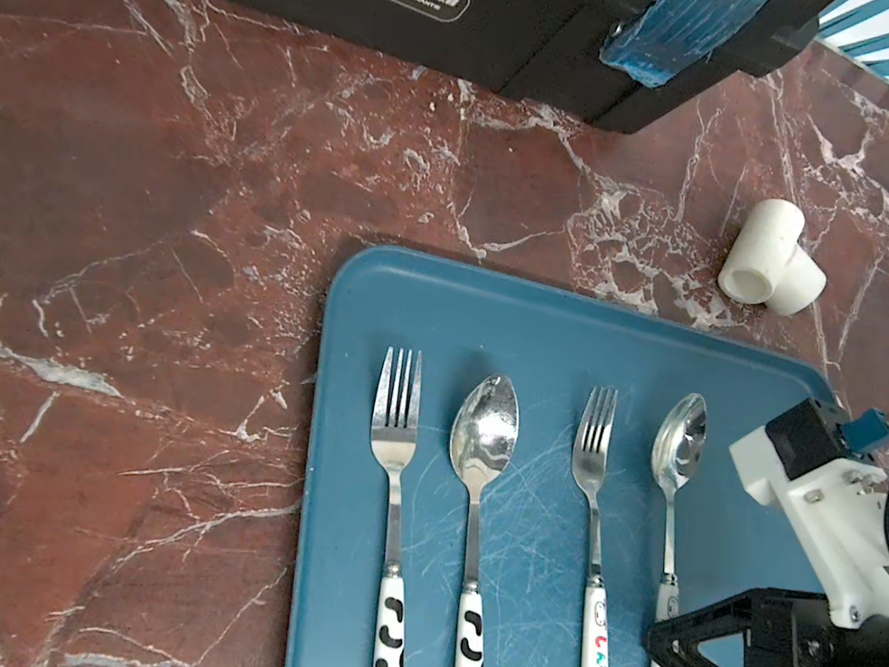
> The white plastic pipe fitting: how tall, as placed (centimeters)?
about 3.7 centimetres
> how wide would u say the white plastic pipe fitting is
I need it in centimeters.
about 6.5 centimetres
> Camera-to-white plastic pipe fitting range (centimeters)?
about 39.4 centimetres
